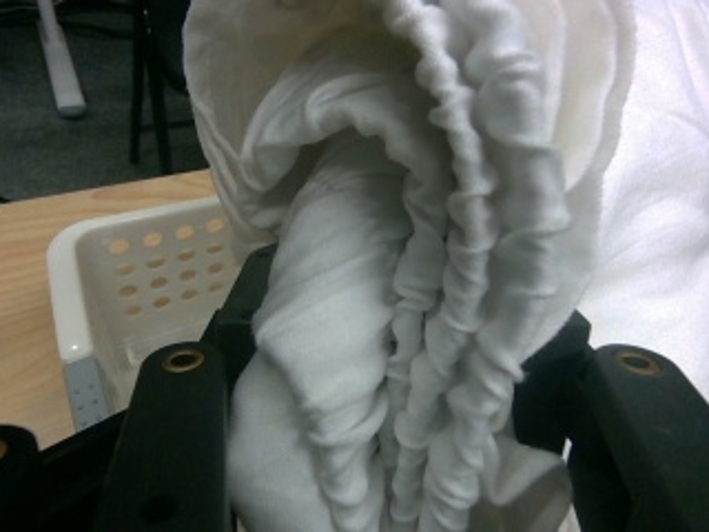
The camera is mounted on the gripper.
The estimated depth of the spot at (69, 56) from the camera is 1334 mm.
The estimated depth of the spot at (566, 233) from the camera is 62 mm.
The estimated depth of the spot at (360, 98) from the camera is 68 mm.
The estimated depth of the spot at (417, 120) from the camera is 65 mm.
The estimated depth of the spot at (566, 360) from the camera is 73 mm.
